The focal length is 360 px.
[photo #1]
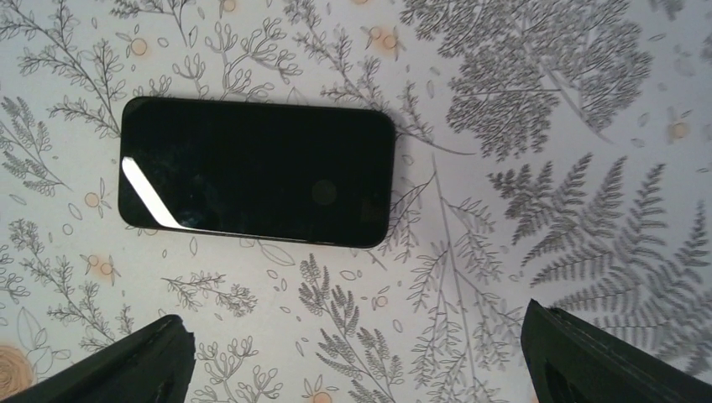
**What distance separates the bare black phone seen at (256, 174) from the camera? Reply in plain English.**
The camera is 189 mm from the bare black phone seen at (256, 174).

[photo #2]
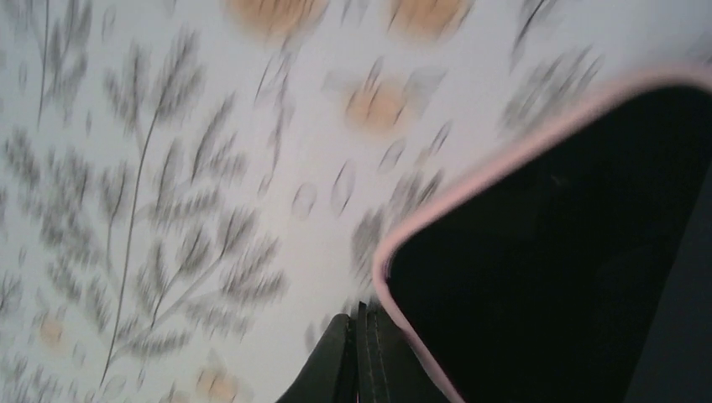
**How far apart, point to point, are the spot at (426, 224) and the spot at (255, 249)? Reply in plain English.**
Approximately 48 mm.

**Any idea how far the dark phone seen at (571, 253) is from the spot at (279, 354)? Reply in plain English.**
Roughly 82 mm in a straight line.

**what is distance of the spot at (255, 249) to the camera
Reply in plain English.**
Roughly 101 mm.

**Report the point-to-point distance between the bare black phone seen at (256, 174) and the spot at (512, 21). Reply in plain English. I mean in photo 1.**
About 155 mm.

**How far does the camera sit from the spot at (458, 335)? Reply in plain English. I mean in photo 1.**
198 mm from the camera.

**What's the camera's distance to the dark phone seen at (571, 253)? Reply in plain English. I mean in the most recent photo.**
Around 79 mm.

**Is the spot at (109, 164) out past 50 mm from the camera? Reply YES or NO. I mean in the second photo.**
YES.

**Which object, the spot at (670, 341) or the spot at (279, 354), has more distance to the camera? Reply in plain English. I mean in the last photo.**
The spot at (279, 354) is deeper.

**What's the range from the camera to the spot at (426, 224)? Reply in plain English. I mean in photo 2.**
Depth: 87 mm.

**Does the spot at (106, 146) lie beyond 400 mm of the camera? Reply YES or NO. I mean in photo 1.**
NO.

